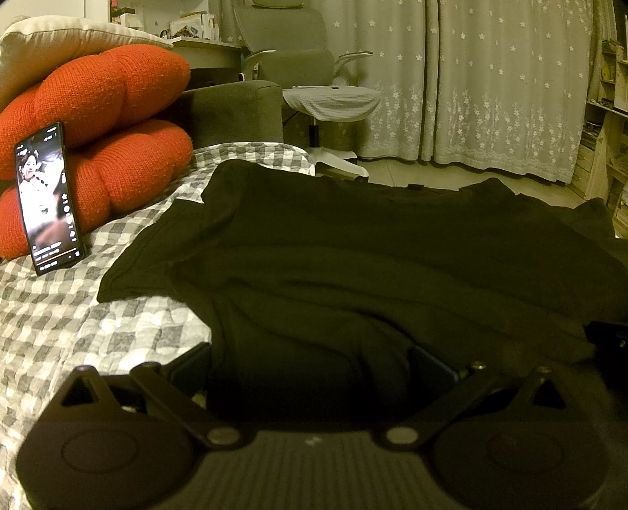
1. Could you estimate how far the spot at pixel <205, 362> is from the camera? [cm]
12 centimetres
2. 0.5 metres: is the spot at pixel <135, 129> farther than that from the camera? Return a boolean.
False
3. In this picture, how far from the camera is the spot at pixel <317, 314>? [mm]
153 millimetres
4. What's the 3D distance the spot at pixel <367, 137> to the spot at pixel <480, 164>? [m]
0.71 metres
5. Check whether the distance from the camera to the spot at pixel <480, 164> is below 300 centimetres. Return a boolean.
True
